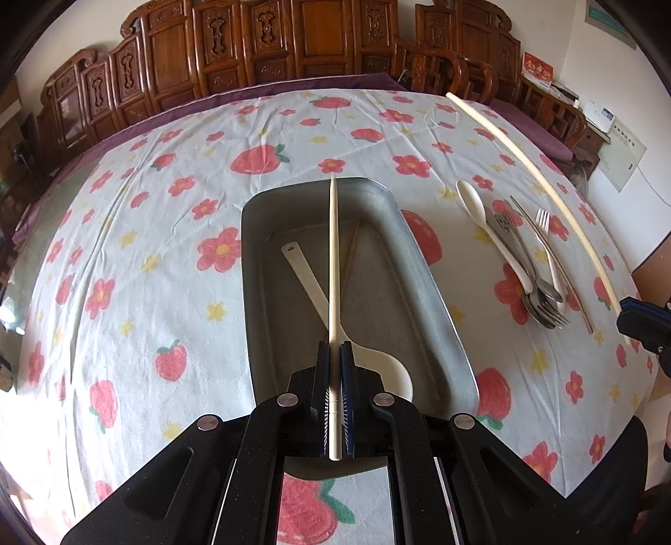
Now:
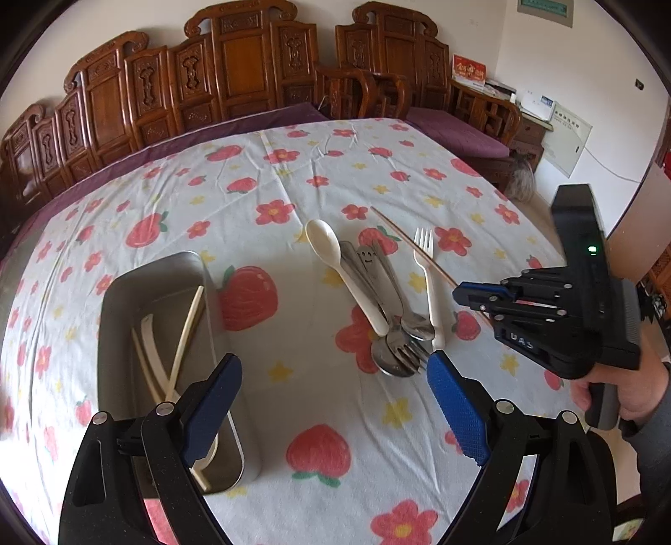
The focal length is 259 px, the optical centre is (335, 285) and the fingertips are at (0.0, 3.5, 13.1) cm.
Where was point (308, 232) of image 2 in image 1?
[458, 190]
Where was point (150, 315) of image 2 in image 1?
[294, 243]
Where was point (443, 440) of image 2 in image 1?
[564, 390]
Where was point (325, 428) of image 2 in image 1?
[494, 371]
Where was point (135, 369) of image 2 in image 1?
[268, 307]
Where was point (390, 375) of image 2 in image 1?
[540, 325]
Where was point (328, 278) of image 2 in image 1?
[479, 235]
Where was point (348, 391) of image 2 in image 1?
[508, 339]
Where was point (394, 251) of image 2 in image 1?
[521, 224]
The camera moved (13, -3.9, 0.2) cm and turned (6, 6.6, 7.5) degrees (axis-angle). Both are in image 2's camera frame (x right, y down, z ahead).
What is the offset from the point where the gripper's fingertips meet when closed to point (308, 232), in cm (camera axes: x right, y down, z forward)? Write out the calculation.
Same point in image 1: (458, 190)
Lens distortion: too large to triangulate
Depth by eye ≈ 28.6 cm
Right of the camera = (x − centre x) × depth ÷ focal length = (308 − 335) × 28.6 ÷ 259 = -3.0 cm
Down from the camera = (y − centre y) × depth ÷ focal length = (232 − 285) × 28.6 ÷ 259 = -5.9 cm
From the fingertips = (right, down, depth) − fingertips = (-3.0, -5.9, 28.6) − (0.0, 3.5, 13.1) = (-3.0, -9.4, 15.5) cm
Between the fingers? no
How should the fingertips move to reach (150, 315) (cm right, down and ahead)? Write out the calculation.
Same point in image 1: (294, 243)
Lens distortion: too large to triangulate
Depth by eye ≈ 22.1 cm
Right of the camera ≈ -19.6 cm
Down from the camera ≈ 3.2 cm
From the fingertips = (right, down, depth) − fingertips = (-19.6, 3.2, 22.1) − (0.0, 3.5, 13.1) = (-19.6, -0.3, 9.0) cm
Between the fingers? no
